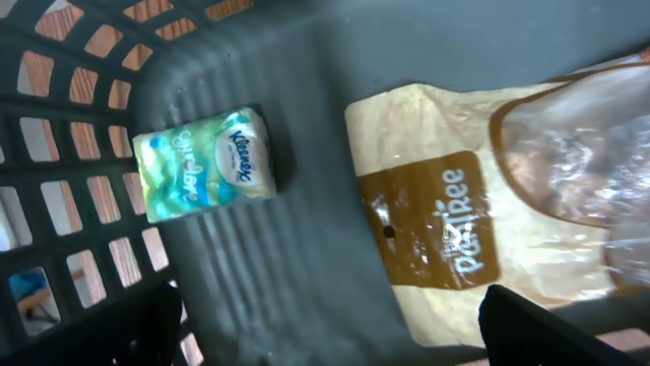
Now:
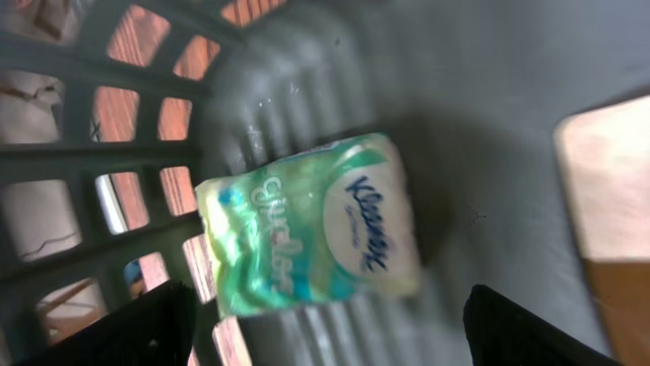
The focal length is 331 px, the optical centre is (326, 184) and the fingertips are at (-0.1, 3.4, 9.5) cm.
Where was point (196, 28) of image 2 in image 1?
[139, 39]
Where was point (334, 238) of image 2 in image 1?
[221, 163]
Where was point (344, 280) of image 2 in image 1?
[227, 188]
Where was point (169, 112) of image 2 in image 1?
[115, 89]
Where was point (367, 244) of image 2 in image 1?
[240, 166]
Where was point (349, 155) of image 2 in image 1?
[231, 118]
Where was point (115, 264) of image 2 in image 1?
[79, 178]
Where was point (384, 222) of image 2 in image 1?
[249, 154]
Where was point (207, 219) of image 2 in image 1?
[141, 158]
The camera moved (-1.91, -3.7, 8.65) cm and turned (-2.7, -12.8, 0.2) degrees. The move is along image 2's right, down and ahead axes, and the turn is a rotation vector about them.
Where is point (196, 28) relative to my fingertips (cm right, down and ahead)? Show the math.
Same point in image 1: (139, 39)
Lens distortion: small, but the point shifts too little to triangulate reliably
Estimated depth ≈ 11.0 cm
Right of the camera = (x − centre x) × depth ÷ focal length = (196 − 326) × 11.0 ÷ 331 = -4.3 cm
Down from the camera = (y − centre y) × depth ÷ focal length = (28 − 184) × 11.0 ÷ 331 = -5.2 cm
Offset = (right, down, depth) − fingertips = (-4.3, -5.2, 11.0) − (-0.1, 3.4, 9.5) = (-4.2, -8.6, 1.5) cm
Is that point where the fingertips would close? no
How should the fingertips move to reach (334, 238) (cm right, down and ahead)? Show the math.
Same point in image 1: (221, 163)
Lens distortion: small
With the camera's turn undone = (221, 163) rotated by (2.7, 12.8, -0.2) degrees = (298, 149)
Shift in y = 149 − 238 = -89 px
Pixels from centre = 149 − 184 = -35 px
Depth = (focal length × move down − pixels from centre × move ahead) ÷ shift = (331 × (-3.7) − (-35) × 8.65) ÷ (-89) = (-1224.7 − (-302.75)) ÷ (-89) = -921.95 ÷ (-89) = 10.4 cm
Right of the camera = (x − centre x) × depth ÷ focal length = (334 − 326) × 10.4 ÷ 331 = 0.3 cm
Down from the camera = (y − centre y) × depth ÷ focal length = (238 − 184) × 10.4 ÷ 331 = 1.7 cm
Offset = (right, down, depth) − fingertips = (0.3, 1.7, 10.4) − (-0.1, 3.4, 9.5) = (0.4, -1.7, 0.9) cm
Is that point where the fingertips would close? maybe
